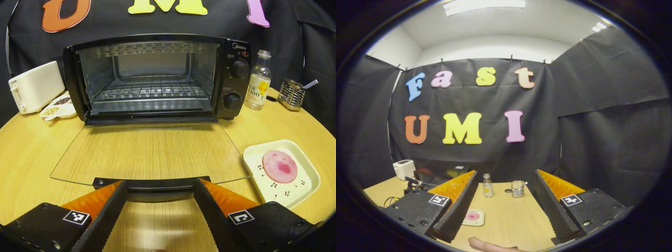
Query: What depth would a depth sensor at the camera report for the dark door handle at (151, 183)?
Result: 14.5 centimeters
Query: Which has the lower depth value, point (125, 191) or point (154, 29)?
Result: point (125, 191)
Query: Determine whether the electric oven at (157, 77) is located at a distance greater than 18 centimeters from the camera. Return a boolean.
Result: true
